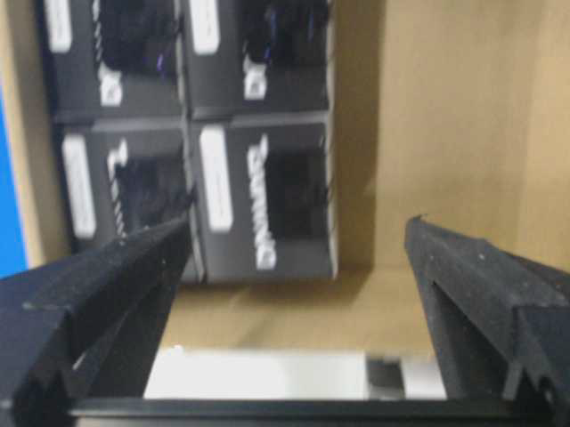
From the viewpoint of this shot, is the box located at 263,198 under 9 centimetres away? Answer yes or no.
No.
Tell me: the surface at 453,115 or the surface at 23,377, which is nearer the camera?
The surface at 23,377.
What distance separates the surface at 379,149 from the camera?
Around 24.4 centimetres.
